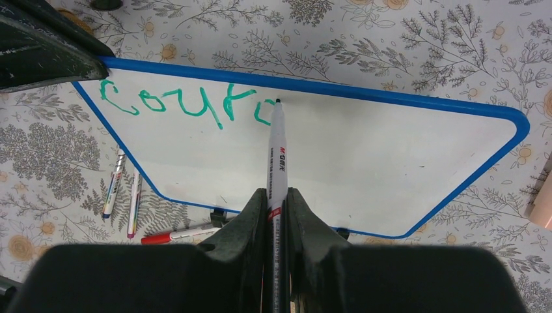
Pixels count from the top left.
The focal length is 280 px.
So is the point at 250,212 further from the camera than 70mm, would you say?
Yes
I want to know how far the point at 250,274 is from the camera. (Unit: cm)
6.9cm
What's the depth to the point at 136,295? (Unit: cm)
3.1cm
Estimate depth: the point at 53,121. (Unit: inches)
14.7in
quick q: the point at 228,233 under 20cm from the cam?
Yes
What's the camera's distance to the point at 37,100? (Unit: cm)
37.1cm
